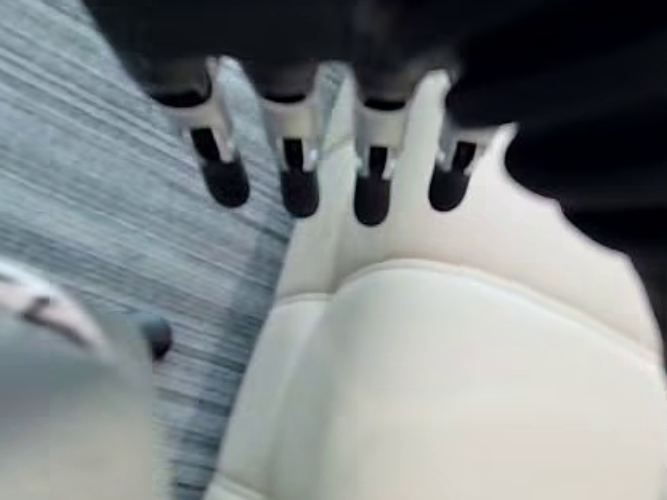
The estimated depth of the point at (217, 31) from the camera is 8.0 centimeters.
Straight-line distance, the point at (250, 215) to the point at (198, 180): 7.3 centimeters.
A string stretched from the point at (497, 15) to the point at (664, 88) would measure 2.7 centimeters.
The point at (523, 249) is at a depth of 32.3 centimeters.
